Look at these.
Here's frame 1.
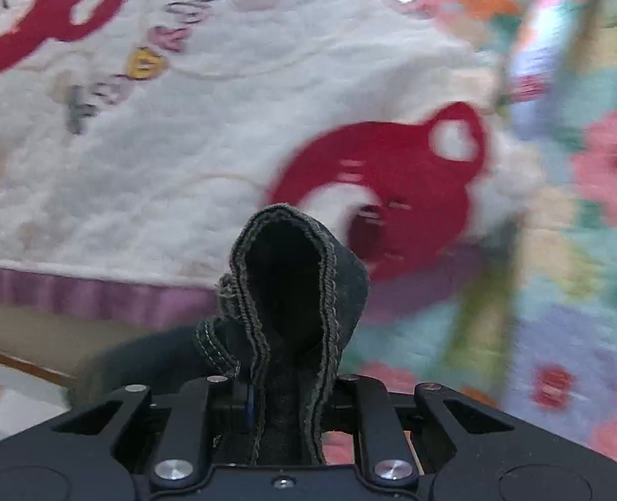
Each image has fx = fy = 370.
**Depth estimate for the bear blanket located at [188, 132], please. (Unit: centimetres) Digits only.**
30.7

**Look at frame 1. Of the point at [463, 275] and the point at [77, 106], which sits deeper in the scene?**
point at [463, 275]

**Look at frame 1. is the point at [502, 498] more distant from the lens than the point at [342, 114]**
no

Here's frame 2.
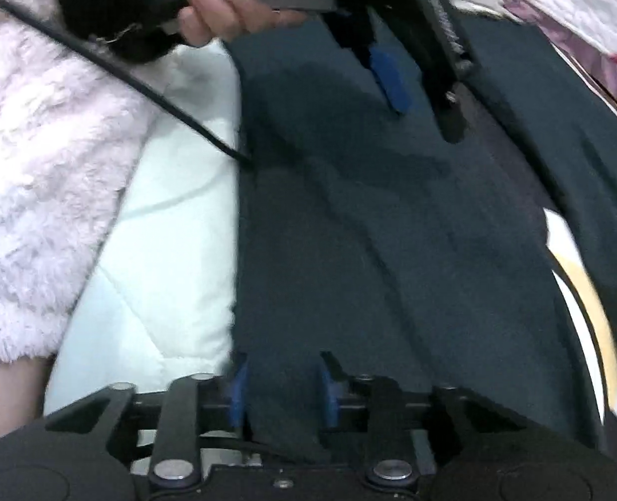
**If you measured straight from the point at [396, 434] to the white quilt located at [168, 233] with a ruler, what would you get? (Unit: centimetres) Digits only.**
14.7

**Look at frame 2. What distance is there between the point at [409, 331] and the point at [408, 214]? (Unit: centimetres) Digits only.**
7.1

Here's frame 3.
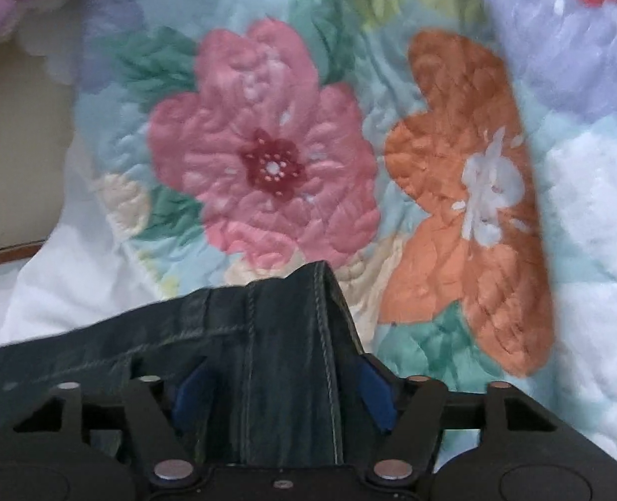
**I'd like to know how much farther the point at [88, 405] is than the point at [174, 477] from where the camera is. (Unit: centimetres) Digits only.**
2.5

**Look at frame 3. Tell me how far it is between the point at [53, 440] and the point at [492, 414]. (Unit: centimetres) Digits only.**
9.2

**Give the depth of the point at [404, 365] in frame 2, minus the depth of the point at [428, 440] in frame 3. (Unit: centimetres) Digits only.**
10.5

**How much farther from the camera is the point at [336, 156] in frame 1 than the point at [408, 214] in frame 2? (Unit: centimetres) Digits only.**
10.7

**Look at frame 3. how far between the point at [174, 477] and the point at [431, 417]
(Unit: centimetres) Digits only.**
5.4

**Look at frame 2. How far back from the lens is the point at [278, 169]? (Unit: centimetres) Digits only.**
22.0

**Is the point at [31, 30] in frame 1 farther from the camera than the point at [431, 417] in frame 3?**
yes

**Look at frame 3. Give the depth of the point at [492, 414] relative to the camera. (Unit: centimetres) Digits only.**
7.0

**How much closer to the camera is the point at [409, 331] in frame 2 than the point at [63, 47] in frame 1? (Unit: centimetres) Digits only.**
8.5

